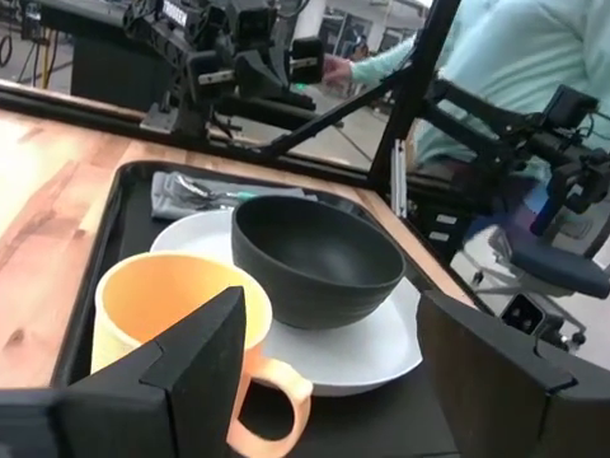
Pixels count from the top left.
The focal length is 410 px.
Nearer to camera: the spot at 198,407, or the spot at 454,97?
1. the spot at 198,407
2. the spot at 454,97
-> 1
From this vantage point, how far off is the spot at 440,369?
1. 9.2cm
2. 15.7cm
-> 1
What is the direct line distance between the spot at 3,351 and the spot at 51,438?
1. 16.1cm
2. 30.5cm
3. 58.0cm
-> 2
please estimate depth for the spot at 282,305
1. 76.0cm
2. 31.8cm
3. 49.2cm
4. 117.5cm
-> 2
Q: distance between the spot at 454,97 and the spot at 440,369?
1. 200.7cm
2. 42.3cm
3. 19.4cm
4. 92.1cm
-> 4
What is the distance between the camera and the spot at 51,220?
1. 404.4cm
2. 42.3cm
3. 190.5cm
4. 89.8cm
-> 2
